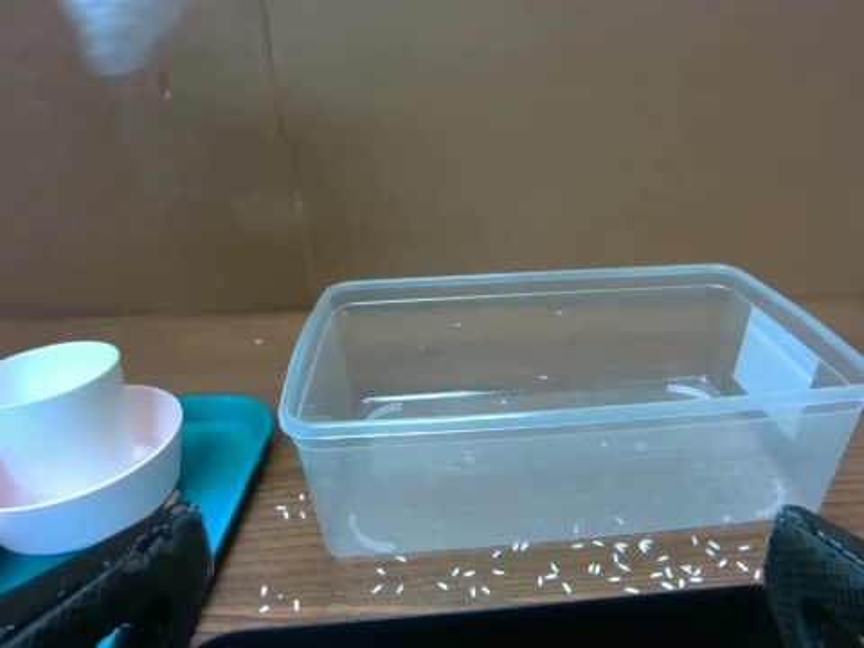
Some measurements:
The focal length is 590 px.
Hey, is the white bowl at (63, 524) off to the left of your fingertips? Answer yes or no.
Yes.

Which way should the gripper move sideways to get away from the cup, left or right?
right

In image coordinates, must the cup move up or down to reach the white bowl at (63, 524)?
down

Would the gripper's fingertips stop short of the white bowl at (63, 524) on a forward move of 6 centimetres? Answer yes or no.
Yes.

